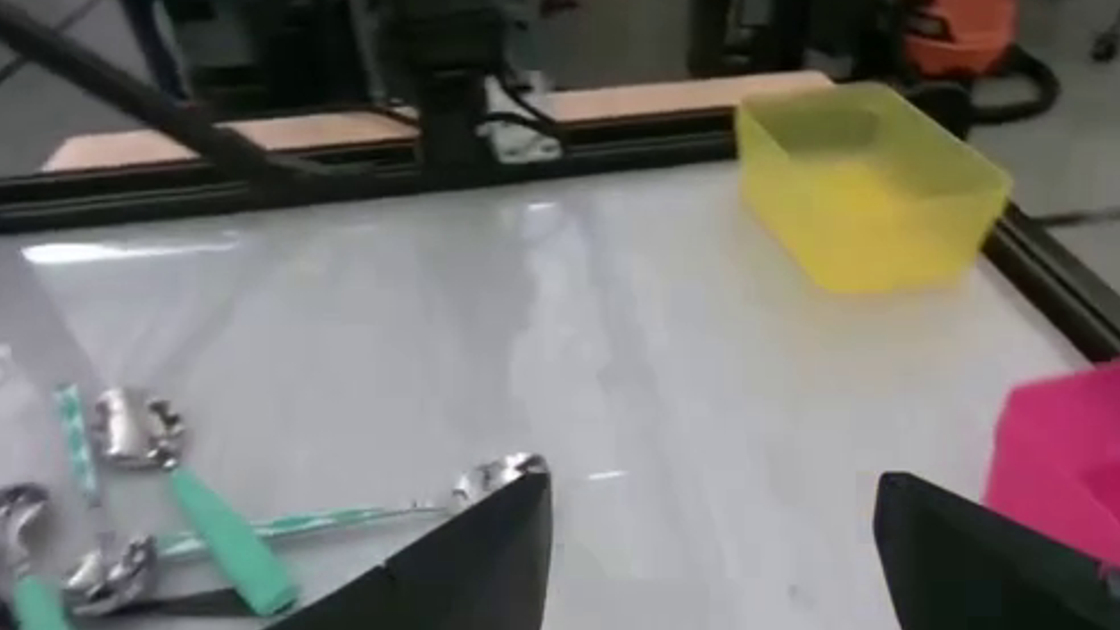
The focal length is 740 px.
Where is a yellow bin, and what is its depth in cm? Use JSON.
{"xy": [873, 192], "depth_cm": 57.1}
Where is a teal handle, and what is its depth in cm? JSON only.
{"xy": [251, 565], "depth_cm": 30.5}
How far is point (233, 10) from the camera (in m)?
2.33
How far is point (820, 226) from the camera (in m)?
0.47
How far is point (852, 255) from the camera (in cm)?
45.9
